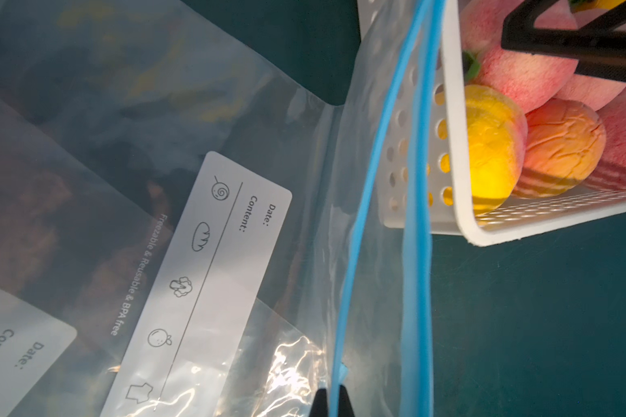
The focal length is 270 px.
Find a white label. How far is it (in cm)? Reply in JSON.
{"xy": [169, 382], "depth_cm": 14.4}
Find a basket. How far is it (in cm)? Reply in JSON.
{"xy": [577, 211], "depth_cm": 16.2}
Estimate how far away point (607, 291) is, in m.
0.328
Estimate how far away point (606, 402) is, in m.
0.340
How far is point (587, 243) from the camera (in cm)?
30.6
